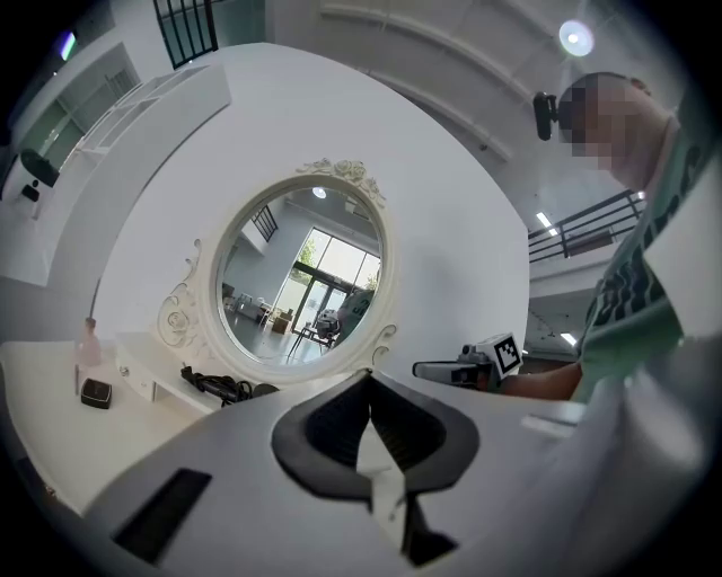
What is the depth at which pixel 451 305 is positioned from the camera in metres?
0.55

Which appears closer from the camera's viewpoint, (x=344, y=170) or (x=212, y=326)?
(x=212, y=326)

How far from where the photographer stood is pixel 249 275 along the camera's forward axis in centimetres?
43.7

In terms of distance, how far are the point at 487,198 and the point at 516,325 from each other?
2.084 feet

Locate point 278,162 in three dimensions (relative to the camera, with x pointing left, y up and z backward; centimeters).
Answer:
(29.4, 43.4, -47.4)

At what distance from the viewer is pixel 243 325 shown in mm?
406

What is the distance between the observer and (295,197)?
495 mm

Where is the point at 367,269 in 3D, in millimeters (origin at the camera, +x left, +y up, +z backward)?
(-12, 52, -489)

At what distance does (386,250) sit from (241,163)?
23.63 inches

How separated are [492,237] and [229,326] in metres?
1.05

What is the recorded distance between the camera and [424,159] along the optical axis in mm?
644

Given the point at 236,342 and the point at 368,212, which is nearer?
the point at 236,342

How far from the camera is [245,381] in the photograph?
1.109ft

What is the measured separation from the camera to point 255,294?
0.43 metres

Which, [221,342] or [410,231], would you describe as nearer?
[221,342]

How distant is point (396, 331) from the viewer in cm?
48.2

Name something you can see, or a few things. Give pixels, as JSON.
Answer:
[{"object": "hair dryer", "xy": [223, 387]}]

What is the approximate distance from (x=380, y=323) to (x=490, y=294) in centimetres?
50.3
